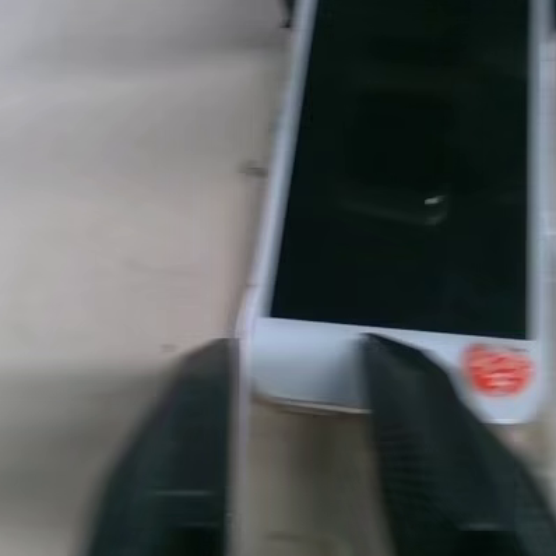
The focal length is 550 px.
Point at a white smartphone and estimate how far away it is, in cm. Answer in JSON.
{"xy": [411, 231], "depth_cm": 10.5}
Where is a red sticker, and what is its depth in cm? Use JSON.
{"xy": [499, 370], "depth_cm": 9.7}
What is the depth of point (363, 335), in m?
0.099
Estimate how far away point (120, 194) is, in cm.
13.4
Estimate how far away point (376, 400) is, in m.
0.081
